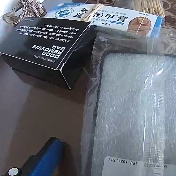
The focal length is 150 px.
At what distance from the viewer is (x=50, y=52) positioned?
0.127 meters

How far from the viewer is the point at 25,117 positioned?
0.470 feet

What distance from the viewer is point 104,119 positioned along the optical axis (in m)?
0.103

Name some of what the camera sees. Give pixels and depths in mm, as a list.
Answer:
- blue-white nail cream box (109, 19): 150 mm
- black odor-bar box (45, 47): 132 mm
- glittery bow (29, 6): 176 mm
- bagged phone case (142, 121): 95 mm

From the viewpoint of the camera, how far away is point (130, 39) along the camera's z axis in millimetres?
133

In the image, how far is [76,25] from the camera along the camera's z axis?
0.138 m

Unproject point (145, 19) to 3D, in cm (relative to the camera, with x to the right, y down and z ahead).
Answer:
(5.6, -7.4, 14.1)

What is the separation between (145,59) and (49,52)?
0.080 m

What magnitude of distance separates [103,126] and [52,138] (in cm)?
4.2

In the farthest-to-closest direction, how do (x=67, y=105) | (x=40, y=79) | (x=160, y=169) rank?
1. (x=40, y=79)
2. (x=67, y=105)
3. (x=160, y=169)

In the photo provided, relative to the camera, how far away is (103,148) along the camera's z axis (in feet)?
0.310

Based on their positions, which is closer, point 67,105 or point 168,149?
point 168,149

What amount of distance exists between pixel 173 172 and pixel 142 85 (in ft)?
0.215

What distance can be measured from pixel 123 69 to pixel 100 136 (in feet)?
0.180

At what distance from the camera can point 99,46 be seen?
0.141 meters

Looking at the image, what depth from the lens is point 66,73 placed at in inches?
4.94

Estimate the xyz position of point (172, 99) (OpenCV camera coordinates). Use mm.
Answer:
(60, 8, 96)

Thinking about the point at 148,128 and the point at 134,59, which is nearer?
the point at 148,128
